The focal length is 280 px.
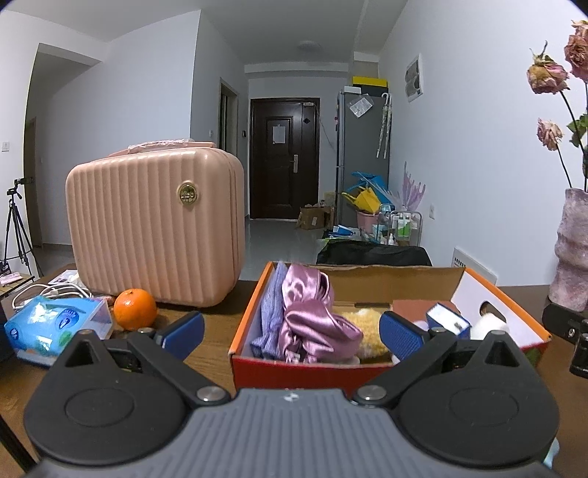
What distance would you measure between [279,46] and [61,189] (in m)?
3.526

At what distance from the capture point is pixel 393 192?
100.41 inches

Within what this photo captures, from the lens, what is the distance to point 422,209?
1818 millimetres

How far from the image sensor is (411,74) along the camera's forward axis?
5.818 feet

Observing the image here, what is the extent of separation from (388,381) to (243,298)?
39.6 centimetres

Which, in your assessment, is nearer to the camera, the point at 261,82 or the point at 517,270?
the point at 517,270

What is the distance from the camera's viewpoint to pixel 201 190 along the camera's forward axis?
0.333 metres

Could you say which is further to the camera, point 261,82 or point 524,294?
point 261,82

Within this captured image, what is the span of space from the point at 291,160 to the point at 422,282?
4356 millimetres

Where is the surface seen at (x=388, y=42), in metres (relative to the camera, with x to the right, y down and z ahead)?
(1.071, -2.266, 2.310)

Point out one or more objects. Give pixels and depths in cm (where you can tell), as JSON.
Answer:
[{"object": "pink ribbed case", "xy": [154, 224], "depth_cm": 34.8}, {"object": "orange cardboard box", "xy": [250, 313], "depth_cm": 26.2}, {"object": "shiny pink satin cloth", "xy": [312, 320], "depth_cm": 21.4}, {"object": "lilac knit cloth", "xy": [270, 313], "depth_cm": 26.0}, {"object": "blue tissue pack", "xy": [55, 327]}]

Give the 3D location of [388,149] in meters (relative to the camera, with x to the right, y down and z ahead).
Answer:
(1.017, -1.028, 2.678)

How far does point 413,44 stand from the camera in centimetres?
162.8

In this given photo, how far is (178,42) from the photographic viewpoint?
205.0 cm

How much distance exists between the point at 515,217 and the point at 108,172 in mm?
1214

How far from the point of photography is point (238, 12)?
2.110m

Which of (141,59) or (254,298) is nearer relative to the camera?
(254,298)

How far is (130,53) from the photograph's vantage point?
6.805 feet
